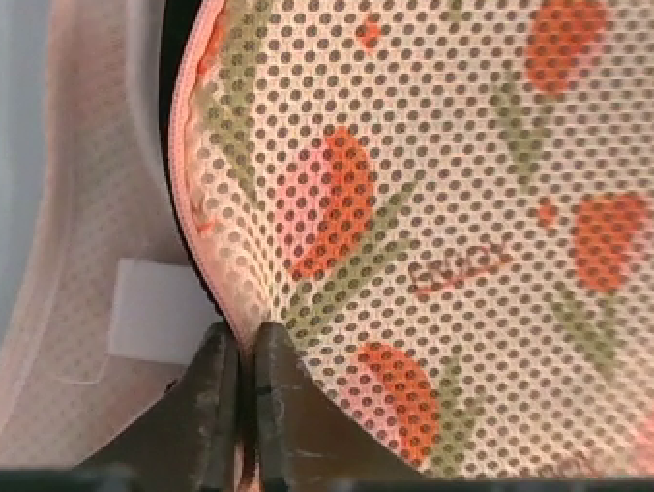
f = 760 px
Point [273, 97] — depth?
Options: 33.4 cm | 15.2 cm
15.2 cm

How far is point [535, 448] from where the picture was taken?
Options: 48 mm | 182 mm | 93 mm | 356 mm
182 mm

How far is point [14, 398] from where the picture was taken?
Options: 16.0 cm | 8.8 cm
16.0 cm

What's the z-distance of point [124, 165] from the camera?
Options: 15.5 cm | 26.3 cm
15.5 cm

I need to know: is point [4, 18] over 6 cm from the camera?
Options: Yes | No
Yes

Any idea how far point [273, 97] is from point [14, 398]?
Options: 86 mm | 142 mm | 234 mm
86 mm

